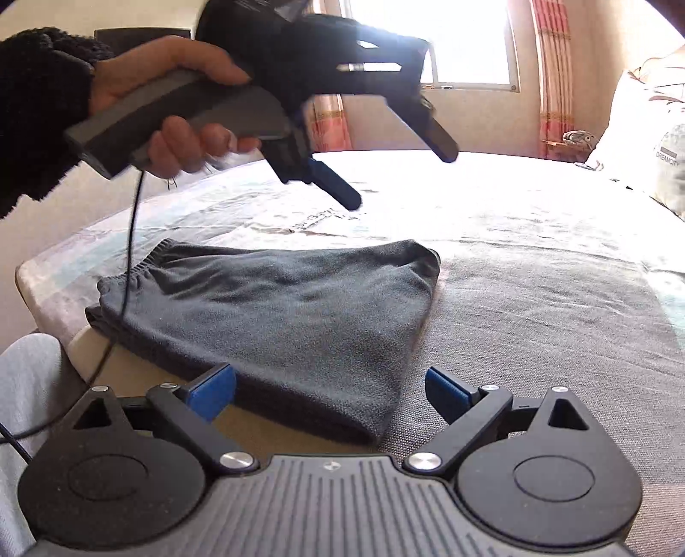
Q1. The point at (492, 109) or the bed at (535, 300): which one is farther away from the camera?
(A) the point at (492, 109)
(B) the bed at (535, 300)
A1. A

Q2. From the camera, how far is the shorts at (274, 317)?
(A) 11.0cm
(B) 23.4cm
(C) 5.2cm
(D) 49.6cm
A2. B

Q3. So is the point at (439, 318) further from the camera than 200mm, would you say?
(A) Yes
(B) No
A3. A

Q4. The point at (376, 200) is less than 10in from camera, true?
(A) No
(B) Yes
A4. A

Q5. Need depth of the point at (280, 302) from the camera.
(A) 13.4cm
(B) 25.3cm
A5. B

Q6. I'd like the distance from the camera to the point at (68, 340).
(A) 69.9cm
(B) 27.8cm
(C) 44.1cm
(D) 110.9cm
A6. B

